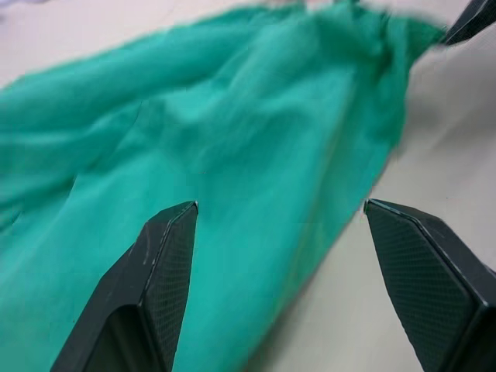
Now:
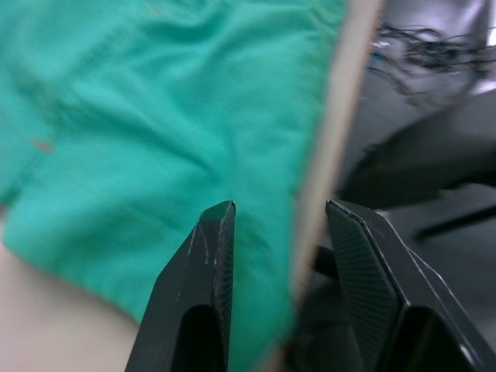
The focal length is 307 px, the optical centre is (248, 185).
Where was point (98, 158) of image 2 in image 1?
[139, 171]
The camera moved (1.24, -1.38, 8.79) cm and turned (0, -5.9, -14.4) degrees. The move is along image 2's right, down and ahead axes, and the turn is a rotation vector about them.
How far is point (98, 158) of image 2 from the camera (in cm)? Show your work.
Match in image 1: (139, 171)
Lens distortion: small
Corrected for the turn = (139, 171) rotated by (0, 5.9, 14.4) degrees = (180, 149)
Parallax in x = 180 - 98 = 82 px
Pixels from centre = 180 - 248 = -68 px
Depth = (focal length * move right - pixels from centre * move ahead) / parallax = (307 * 1.24 - (-68) * 8.79) / 82 = (380.68 - (-597.72)) / 82 = 978.4 / 82 = 11.9 cm
